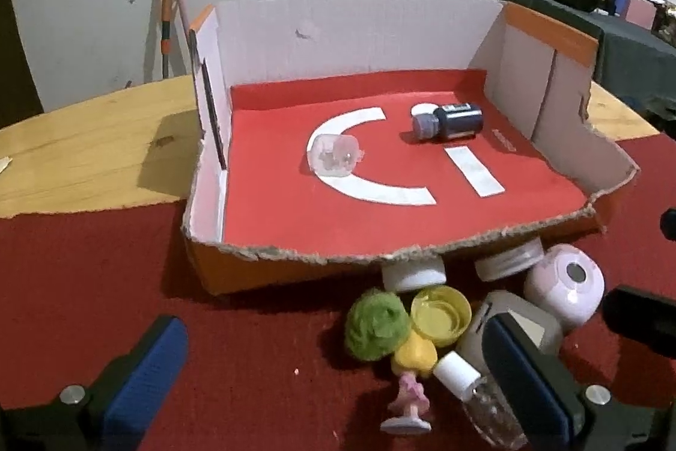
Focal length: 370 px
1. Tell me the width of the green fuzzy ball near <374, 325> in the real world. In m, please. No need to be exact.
around 0.03 meters
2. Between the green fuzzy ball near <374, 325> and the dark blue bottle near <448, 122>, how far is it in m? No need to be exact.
around 0.19 meters
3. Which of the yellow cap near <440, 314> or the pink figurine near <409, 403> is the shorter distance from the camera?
the pink figurine
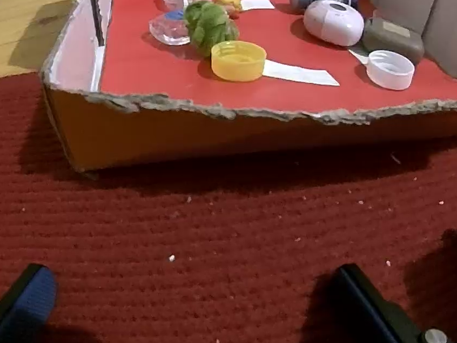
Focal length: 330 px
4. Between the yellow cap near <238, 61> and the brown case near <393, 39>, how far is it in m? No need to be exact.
around 0.12 meters
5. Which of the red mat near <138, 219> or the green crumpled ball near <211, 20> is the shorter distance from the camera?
the red mat
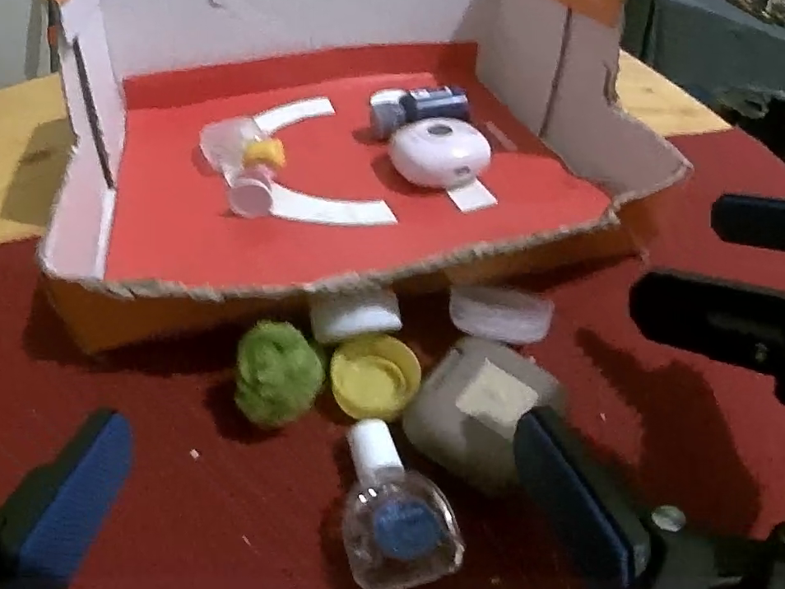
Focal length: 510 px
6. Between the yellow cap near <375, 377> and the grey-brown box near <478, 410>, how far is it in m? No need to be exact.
around 0.04 meters
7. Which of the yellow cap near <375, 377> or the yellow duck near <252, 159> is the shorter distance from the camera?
the yellow cap
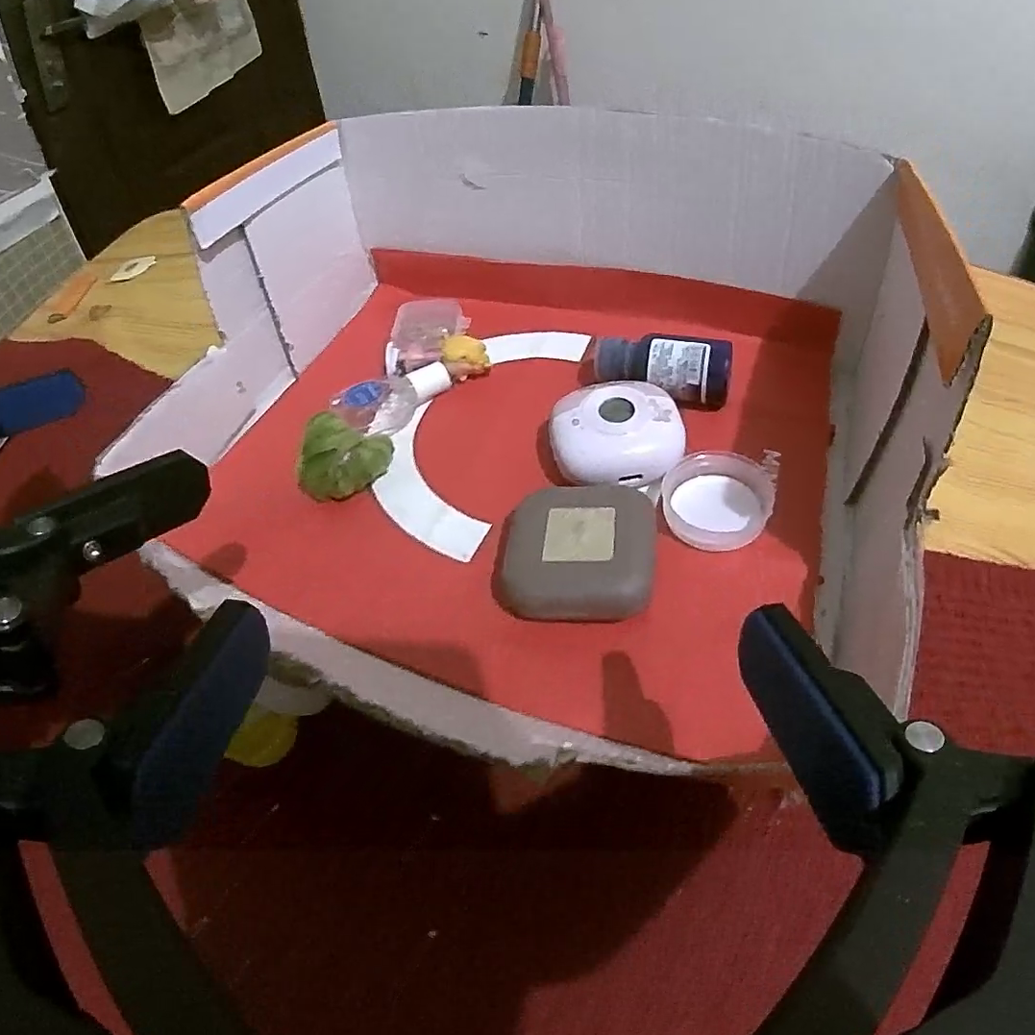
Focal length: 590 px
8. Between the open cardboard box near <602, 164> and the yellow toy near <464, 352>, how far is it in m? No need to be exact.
around 0.11 meters
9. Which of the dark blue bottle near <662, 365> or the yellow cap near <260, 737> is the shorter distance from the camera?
the yellow cap
